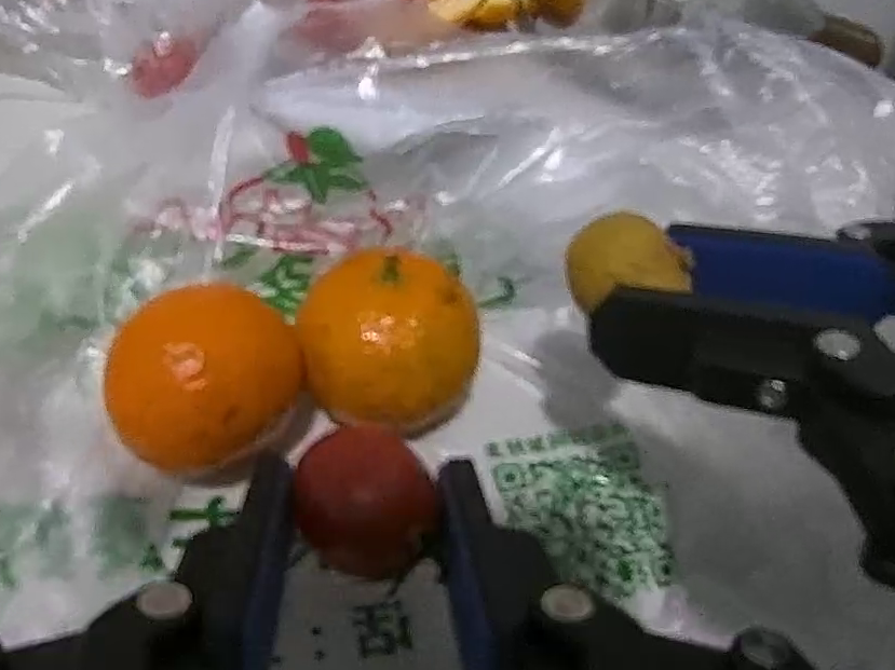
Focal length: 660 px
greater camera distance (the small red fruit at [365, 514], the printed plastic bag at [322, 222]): printed plastic bag
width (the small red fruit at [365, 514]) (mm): 27
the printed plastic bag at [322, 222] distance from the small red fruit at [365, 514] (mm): 96
